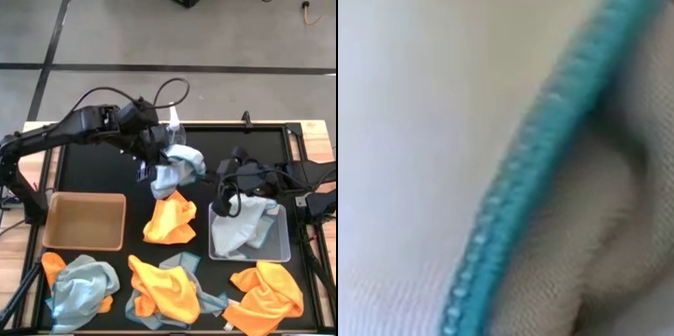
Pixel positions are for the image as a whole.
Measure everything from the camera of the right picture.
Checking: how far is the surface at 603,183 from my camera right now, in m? 0.109
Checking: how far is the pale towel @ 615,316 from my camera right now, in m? 0.114
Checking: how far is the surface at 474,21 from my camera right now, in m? 0.109
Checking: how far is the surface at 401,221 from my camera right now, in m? 0.100
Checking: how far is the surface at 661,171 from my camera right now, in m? 0.111
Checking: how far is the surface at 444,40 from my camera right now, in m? 0.108
